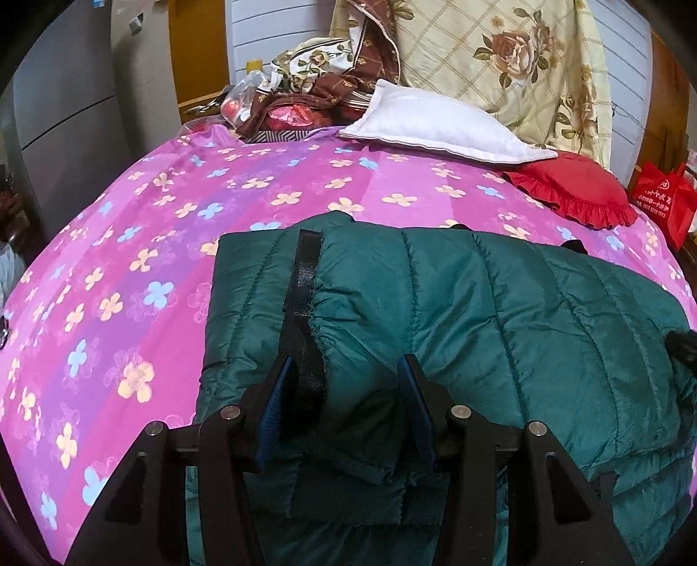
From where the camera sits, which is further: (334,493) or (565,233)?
(565,233)

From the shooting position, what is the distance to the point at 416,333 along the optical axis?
0.120 m

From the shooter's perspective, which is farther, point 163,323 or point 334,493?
point 163,323

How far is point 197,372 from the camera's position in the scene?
6.40 inches

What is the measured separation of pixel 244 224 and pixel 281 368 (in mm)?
239

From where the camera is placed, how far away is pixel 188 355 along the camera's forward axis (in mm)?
171

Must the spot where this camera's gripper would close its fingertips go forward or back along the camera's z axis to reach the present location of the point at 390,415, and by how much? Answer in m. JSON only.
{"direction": "back", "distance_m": 0.030}

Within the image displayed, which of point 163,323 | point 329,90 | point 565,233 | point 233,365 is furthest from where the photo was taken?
point 329,90

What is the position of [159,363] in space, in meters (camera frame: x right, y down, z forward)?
(-0.147, 0.055, 0.165)

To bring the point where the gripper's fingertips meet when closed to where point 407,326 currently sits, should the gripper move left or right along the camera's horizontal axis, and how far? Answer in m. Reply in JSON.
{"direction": "right", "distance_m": 0.028}

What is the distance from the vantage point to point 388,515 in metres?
0.077

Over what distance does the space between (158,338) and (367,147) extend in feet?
1.499

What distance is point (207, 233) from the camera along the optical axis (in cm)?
28.0

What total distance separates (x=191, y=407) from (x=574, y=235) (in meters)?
0.501

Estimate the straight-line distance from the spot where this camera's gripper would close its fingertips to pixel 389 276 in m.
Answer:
0.047

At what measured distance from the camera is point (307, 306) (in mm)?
123

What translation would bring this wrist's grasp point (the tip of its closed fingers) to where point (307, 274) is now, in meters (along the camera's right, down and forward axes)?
(-0.020, -0.044, 0.000)

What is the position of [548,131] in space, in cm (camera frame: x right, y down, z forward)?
(62.2, -50.3, 54.7)

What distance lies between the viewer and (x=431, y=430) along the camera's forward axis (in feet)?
0.223

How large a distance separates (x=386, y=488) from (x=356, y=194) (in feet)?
1.051

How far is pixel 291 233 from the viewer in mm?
168

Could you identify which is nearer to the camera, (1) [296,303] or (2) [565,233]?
(1) [296,303]

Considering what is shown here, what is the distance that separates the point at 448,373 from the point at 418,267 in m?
0.057

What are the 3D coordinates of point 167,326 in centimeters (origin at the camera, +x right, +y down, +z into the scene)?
(-15.5, 2.9, 18.9)

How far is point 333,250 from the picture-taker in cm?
14.0

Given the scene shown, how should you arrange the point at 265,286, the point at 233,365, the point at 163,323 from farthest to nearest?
the point at 163,323 > the point at 265,286 > the point at 233,365

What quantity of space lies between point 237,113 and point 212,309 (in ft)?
2.596
